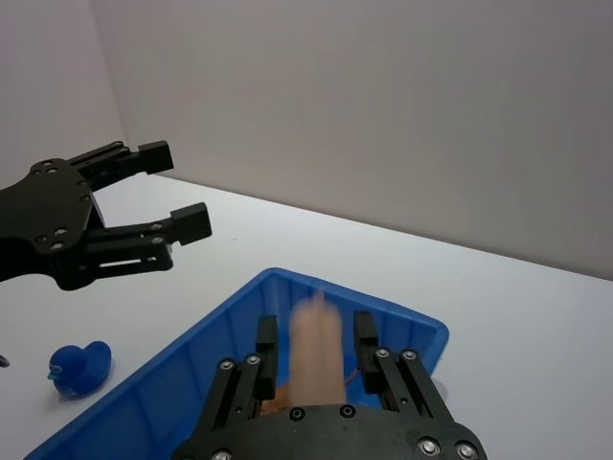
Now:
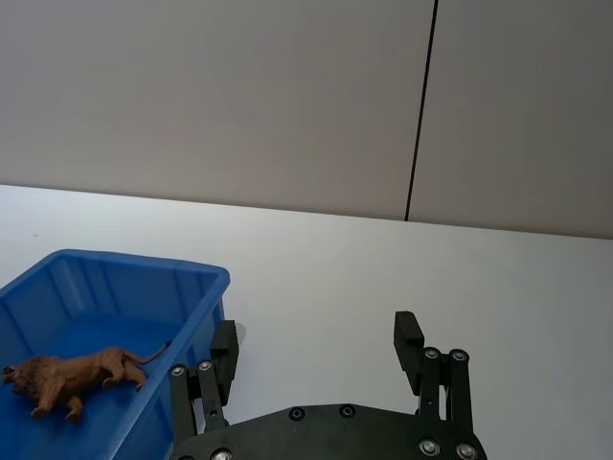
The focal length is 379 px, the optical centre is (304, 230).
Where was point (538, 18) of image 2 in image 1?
out of view
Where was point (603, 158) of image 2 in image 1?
out of view
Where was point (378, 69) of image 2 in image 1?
out of view
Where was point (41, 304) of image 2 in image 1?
[252, 318]
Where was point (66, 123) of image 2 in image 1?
[271, 138]
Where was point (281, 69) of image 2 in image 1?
[509, 95]
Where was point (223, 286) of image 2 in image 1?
[443, 346]
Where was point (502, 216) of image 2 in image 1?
out of view
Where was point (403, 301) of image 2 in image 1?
out of view
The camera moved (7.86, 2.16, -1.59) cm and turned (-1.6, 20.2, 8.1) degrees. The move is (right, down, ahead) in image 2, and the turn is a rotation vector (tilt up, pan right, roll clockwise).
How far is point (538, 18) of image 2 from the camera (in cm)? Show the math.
Same point in image 1: out of view, so can't triangulate
Depth by eye ≈ 39.6 cm
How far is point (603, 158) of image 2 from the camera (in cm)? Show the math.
Same point in image 1: out of view, so can't triangulate
Depth by eye ≈ 44.7 cm
